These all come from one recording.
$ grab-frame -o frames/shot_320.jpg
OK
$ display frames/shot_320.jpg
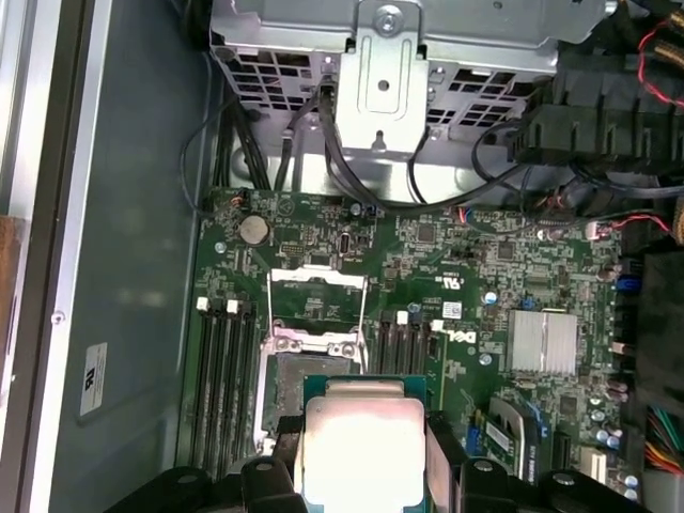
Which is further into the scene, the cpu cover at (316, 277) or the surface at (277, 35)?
The cpu cover at (316, 277).

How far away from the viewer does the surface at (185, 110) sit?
About 26.7cm.

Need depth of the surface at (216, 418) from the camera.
About 29.4cm.

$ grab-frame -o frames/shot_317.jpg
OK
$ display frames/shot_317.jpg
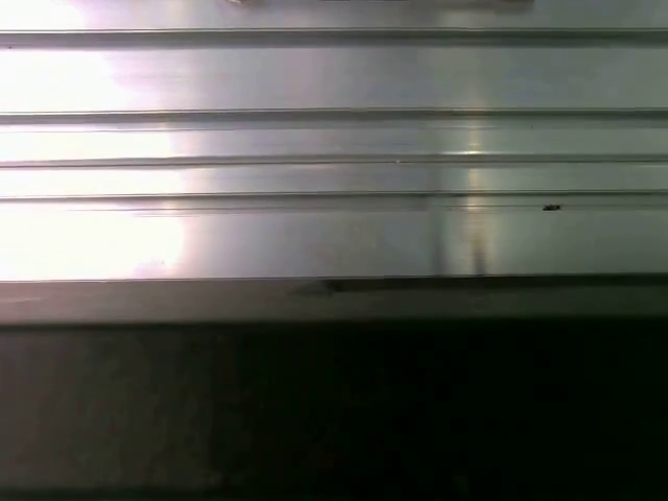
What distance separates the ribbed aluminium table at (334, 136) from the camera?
About 20.3cm.

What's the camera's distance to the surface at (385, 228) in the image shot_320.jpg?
About 30.6cm.

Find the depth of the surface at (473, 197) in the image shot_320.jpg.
About 29.4cm.

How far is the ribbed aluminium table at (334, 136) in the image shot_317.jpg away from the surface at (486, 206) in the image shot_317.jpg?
About 8.6cm.

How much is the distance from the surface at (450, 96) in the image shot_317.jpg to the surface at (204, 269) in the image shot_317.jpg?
About 15.0cm.

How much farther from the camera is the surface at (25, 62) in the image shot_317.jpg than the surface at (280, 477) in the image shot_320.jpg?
9.7cm.

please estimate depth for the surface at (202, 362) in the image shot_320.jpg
About 29.5cm.

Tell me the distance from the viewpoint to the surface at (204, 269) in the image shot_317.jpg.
About 21.3cm.

